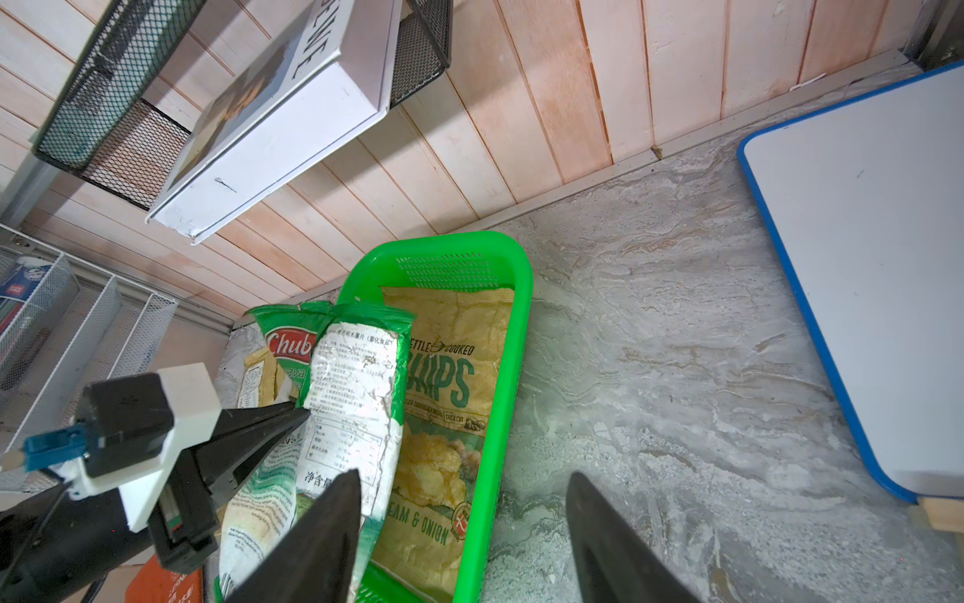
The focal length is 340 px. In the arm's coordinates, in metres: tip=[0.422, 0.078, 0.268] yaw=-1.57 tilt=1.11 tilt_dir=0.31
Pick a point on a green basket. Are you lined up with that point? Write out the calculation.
Green basket: at (473, 260)
Where the gripper would land if lowered straight down: (625, 515)
Offset right in the picture ≈ -0.094 m
Offset up in the picture ≈ 0.225 m
Picture right, in the arm's axes = (cos(yaw), sin(yaw)) = (cos(-1.57), sin(-1.57)) = (0.001, -1.000)
Picture up, in the arm's axes = (-sin(yaw), cos(yaw)) = (1.000, 0.001)
Move = offset right × picture right + offset up × picture up = -0.094 × (0.001, -1.000) + 0.225 × (1.000, 0.001) = (0.225, 0.094) m
Target = tip + move = (0.422, 0.078) + (0.225, 0.094) = (0.647, 0.172) m
Length of the move = √(0.225² + 0.094²) = 0.244 m
Lined up (within 0.02 m)? 0.244 ≥ 0.02, so no
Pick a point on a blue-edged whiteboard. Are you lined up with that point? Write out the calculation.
Blue-edged whiteboard: at (855, 172)
Where the gripper would land if lowered straight down: (625, 515)
Offset right in the picture ≈ 0.233 m
Offset up in the picture ≈ 0.226 m
Picture right, in the arm's axes = (cos(yaw), sin(yaw)) = (cos(-1.57), sin(-1.57)) = (0.001, -1.000)
Picture up, in the arm's axes = (-sin(yaw), cos(yaw)) = (1.000, 0.001)
Move = offset right × picture right + offset up × picture up = 0.233 × (0.001, -1.000) + 0.226 × (1.000, 0.001) = (0.226, -0.233) m
Target = tip + move = (0.422, 0.078) + (0.226, -0.233) = (0.648, -0.155) m
Length of the move = √(0.226² + (-0.233)²) = 0.325 m
Lined up (within 0.02 m)? 0.325 ≥ 0.02, so no
